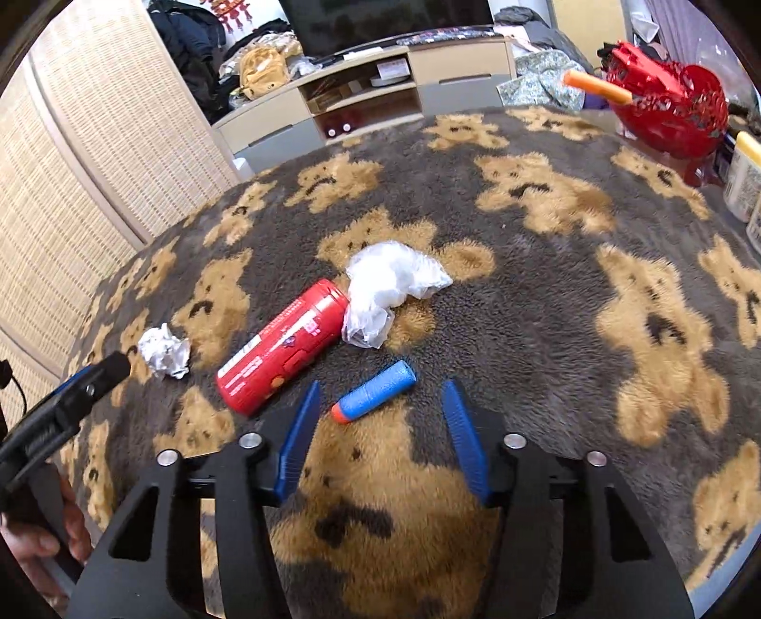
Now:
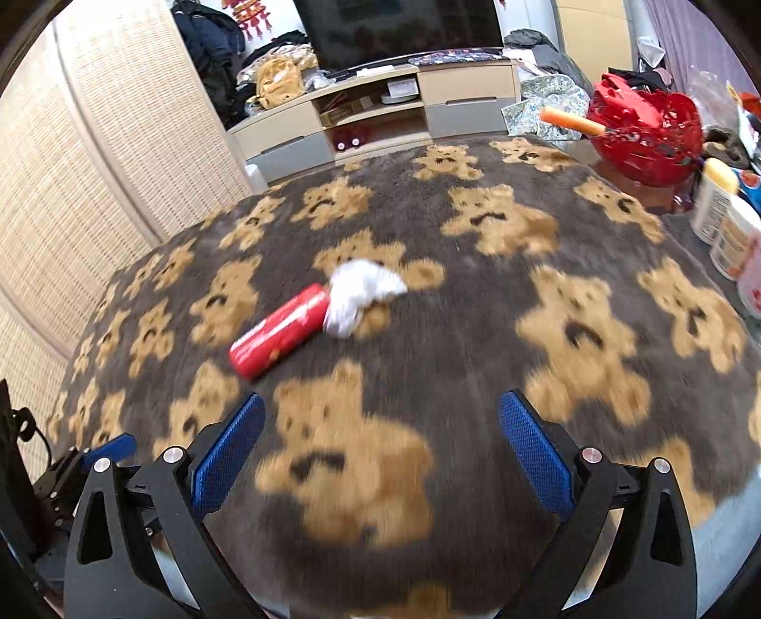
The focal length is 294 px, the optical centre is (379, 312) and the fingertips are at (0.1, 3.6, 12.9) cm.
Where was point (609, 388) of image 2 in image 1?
[695, 394]
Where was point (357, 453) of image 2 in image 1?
[408, 510]
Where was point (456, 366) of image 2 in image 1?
[532, 383]
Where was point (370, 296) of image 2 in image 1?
[404, 289]
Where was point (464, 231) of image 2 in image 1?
[505, 204]
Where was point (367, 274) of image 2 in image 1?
[399, 260]
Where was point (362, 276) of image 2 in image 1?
[392, 263]
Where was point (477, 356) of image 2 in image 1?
[557, 367]
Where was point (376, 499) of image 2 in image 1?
[440, 571]
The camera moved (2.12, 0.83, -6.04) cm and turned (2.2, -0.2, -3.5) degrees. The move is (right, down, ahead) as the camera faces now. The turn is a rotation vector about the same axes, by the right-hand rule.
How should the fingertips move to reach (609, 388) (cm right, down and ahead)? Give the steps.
Match in image 1: (695, 394)
Lens distortion: too large to triangulate
Depth by eye ≈ 13.7 cm
Right of the camera ≈ 14.4 cm
Down from the camera ≈ 4.7 cm
Offset = (right, down, depth) - fingertips = (14.4, 4.7, 13.7) - (0.1, 3.6, 12.9) = (14.3, 1.1, 0.8) cm
Would the fingertips close on that exact spot? no
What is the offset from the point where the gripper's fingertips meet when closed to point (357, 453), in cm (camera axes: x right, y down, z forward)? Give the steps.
Match in image 1: (408, 510)
Lens distortion: too large to triangulate
Depth by eye ≈ 16.2 cm
Right of the camera ≈ -1.3 cm
Down from the camera ≈ 8.4 cm
Offset = (right, down, depth) - fingertips = (-1.3, 8.4, 16.2) - (0.1, 3.6, 12.9) = (-1.4, 4.8, 3.3) cm
Would the fingertips close on that exact spot? no
